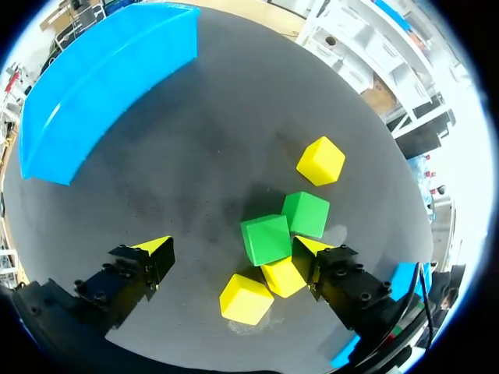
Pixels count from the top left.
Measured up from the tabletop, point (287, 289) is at 0.03 m.
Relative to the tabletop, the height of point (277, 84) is 0.00 m.
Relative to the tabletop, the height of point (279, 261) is 0.03 m.
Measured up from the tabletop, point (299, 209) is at 0.03 m.
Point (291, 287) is 0.03 m above the tabletop.
